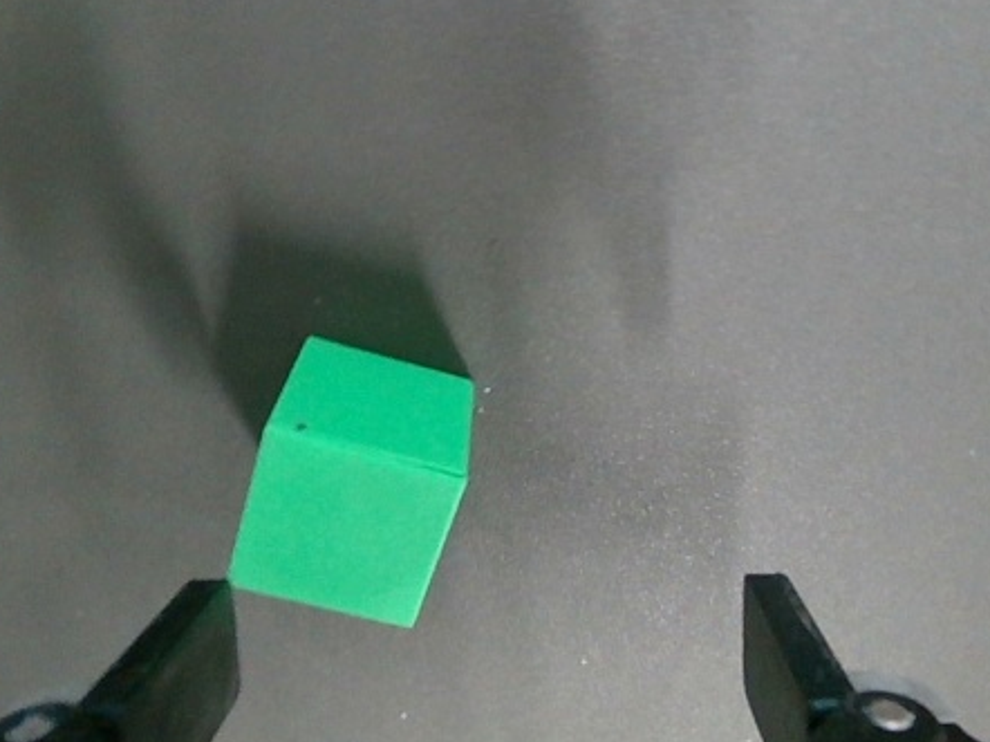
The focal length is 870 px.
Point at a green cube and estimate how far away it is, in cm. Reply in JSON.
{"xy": [363, 462], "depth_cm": 14.1}
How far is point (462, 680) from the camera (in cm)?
20.8
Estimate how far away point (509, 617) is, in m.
0.200
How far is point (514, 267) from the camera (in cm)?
16.6
